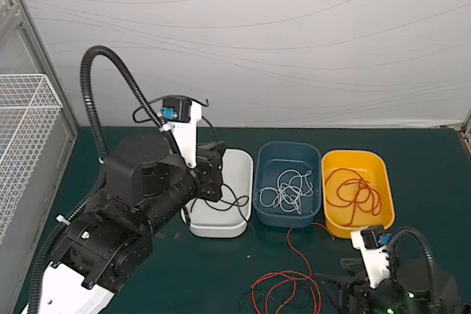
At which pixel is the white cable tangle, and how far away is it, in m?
(291, 184), 1.067 m
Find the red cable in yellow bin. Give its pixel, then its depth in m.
(344, 186), 1.100 m
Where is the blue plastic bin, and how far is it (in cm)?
(287, 185), 106.2 cm
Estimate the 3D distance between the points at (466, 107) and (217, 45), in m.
0.754
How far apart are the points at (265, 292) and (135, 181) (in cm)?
57.3
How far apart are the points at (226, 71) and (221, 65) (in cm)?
2.3
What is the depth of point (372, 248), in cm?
63.5
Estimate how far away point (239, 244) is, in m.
1.040
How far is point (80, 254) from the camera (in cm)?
44.7
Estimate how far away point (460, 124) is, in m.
1.278
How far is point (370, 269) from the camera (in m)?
0.649
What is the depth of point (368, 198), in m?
1.074
